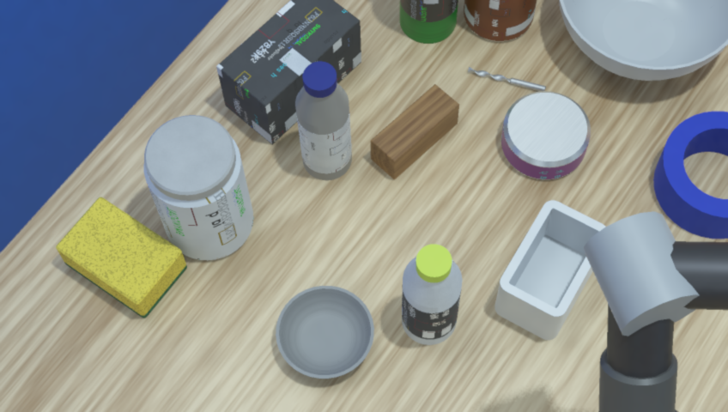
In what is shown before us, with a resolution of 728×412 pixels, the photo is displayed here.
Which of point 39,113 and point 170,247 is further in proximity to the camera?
point 39,113

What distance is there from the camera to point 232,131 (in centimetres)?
125.3

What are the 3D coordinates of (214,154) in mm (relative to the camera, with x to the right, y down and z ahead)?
(-130, -44, 1081)

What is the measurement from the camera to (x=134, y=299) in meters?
1.133

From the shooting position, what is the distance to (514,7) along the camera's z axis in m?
1.236

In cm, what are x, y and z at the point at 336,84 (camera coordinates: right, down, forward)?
(-2.4, -10.8, 110.9)

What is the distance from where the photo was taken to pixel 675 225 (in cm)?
120.0

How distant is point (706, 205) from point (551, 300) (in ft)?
0.554

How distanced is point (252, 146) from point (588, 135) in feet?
1.088

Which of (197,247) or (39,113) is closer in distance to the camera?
(197,247)

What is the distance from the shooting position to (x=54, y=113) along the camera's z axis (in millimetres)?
1485

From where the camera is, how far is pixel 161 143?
108.7 centimetres

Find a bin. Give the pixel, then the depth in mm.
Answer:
[547, 270], 1178 mm

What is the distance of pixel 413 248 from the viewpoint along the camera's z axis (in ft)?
3.917

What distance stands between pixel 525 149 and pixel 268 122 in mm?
250

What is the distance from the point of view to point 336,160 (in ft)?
3.920

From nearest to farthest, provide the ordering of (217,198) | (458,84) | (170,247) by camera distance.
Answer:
(217,198) → (170,247) → (458,84)

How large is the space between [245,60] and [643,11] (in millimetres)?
425
